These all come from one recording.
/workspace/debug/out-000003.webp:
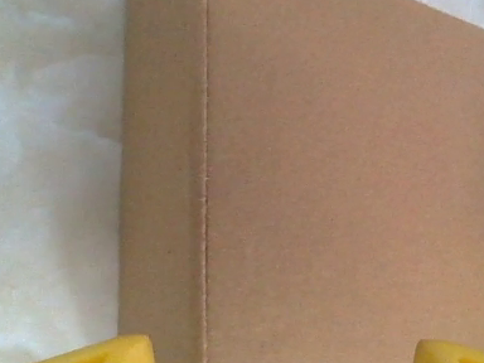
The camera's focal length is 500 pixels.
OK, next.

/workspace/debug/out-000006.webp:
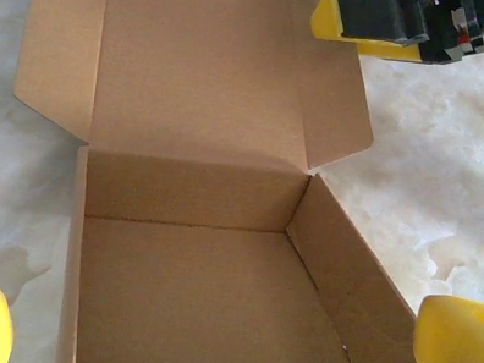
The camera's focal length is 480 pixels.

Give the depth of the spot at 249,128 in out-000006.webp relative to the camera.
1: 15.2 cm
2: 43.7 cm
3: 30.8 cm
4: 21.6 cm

3

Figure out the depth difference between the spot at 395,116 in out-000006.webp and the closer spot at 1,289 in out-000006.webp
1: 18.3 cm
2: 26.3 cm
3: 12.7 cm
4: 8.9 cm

1

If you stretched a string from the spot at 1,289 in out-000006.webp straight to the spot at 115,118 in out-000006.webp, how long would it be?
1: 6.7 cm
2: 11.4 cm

2

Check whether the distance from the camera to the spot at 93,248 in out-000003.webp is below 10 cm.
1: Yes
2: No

2

